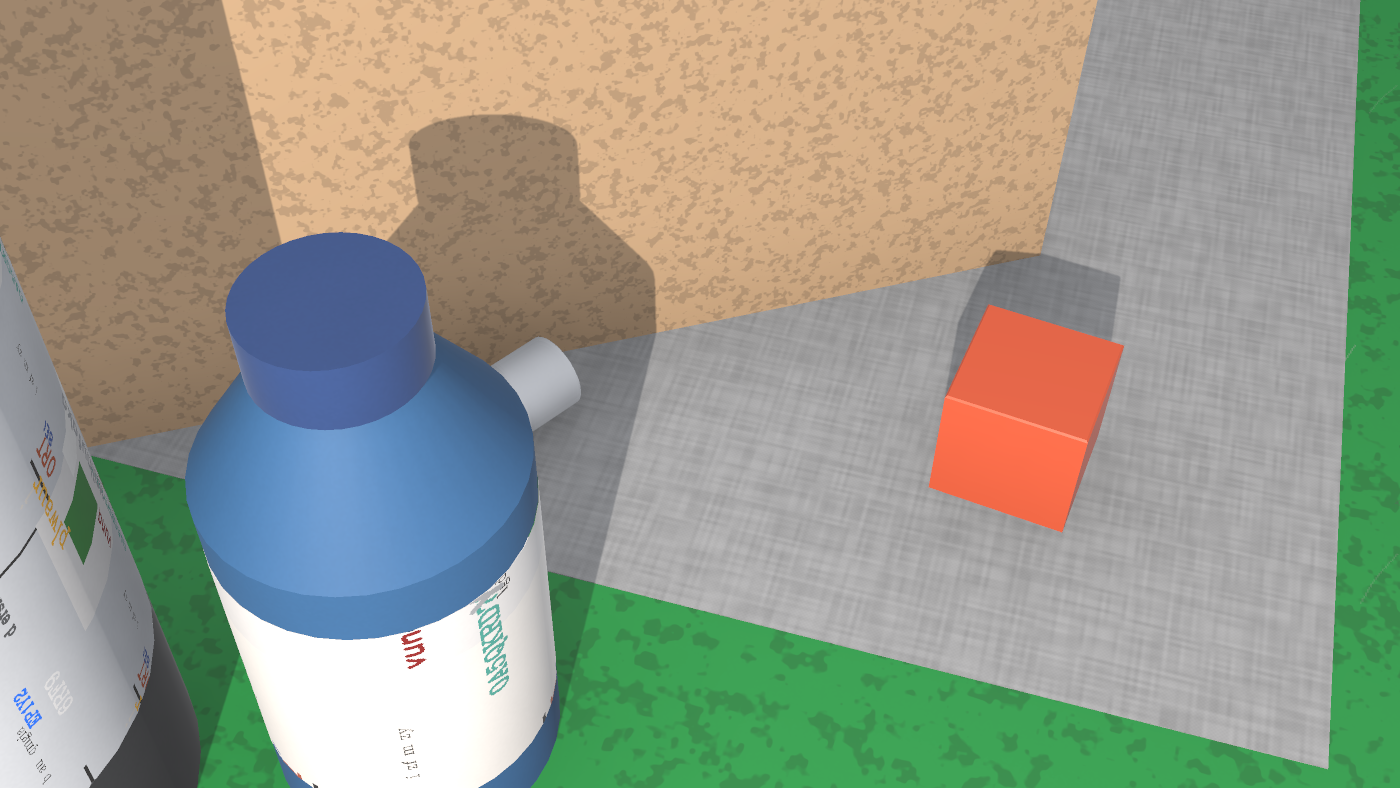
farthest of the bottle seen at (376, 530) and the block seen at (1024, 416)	The block.
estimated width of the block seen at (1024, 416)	3 cm.
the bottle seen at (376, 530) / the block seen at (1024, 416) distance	16 cm.
